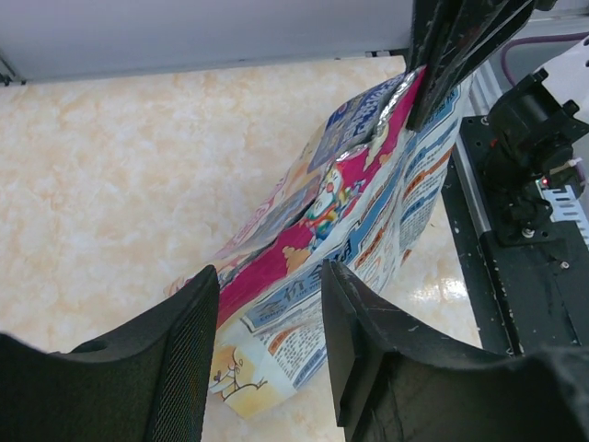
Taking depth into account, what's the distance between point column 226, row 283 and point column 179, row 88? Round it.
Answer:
It's about 53 cm.
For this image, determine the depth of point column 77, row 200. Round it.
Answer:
I'd estimate 54 cm.
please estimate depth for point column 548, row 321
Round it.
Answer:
Point column 548, row 321 sits about 45 cm away.
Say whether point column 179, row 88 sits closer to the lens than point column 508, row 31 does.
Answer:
No
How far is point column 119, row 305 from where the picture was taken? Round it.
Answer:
Looks like 47 cm.
